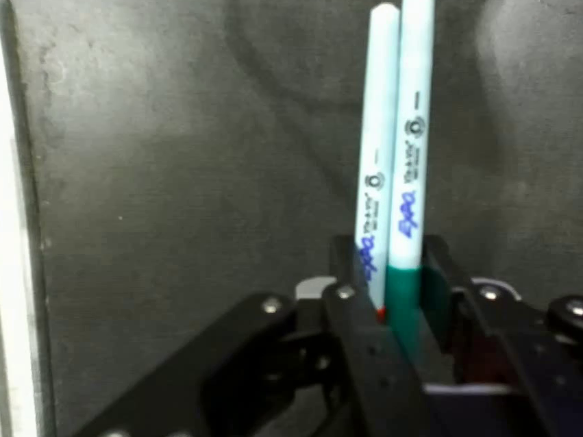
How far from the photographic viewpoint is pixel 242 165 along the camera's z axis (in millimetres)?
231

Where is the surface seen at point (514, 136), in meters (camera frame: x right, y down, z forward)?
(0.101, -0.037, 0.225)

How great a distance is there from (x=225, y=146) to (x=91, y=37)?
0.07 meters

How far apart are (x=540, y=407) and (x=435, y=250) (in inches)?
3.07

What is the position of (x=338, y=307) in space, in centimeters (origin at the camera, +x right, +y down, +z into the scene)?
(1.1, 2.1, 12.0)

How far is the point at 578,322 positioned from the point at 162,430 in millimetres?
93

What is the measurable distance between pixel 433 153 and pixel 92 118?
15.5 cm

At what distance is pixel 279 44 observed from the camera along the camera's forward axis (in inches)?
8.53

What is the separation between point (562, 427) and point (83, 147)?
216mm

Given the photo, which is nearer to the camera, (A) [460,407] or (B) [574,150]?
(A) [460,407]

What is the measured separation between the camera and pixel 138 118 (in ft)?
0.74

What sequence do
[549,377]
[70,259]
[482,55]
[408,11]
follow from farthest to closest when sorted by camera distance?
[70,259] > [482,55] > [408,11] > [549,377]

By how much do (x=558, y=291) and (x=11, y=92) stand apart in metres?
0.27

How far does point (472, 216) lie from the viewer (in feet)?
0.77

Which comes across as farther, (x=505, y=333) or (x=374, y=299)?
(x=374, y=299)

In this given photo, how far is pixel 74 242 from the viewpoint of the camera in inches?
9.52

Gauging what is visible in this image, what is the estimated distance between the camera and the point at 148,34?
216mm

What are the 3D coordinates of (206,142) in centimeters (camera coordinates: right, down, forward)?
(-3.9, -3.4, 22.8)

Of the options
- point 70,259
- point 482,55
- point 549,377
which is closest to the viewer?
point 549,377

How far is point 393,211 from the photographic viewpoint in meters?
0.15

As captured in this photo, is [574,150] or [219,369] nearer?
[219,369]

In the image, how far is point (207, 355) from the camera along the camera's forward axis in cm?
10.1

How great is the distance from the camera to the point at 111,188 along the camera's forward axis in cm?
23.5
